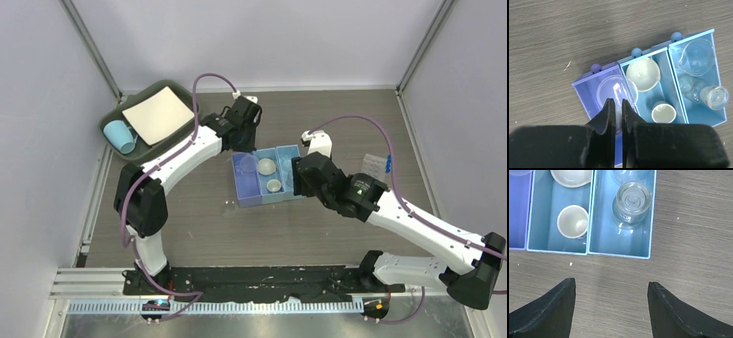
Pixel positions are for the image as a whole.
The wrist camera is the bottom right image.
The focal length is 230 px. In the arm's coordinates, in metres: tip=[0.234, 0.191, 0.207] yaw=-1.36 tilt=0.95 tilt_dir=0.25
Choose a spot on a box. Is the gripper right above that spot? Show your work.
Box: pixel (590, 250)
Where the gripper would land: (621, 281)
Error right in the image ≈ -0.035 m
Error up in the image ≈ 0.038 m
Image right, in the arm's axes = (cos(yaw), sin(yaw)) = (cos(-1.36), sin(-1.36)) = (0.209, -0.978)
Image up, in the arm's axes = (-sin(yaw), cos(yaw)) = (0.978, 0.209)
Move = error right · image right + error up · image up = -0.035 · (0.209, -0.978) + 0.038 · (0.978, 0.209) = (0.030, 0.042) m
New position = tip + move = (0.234, 0.191) + (0.030, 0.042) = (0.264, 0.233) m
Length of the move = √(0.030² + 0.042²) = 0.052 m
Lined up (within 0.02 m)? 0.052 ≥ 0.02, so no
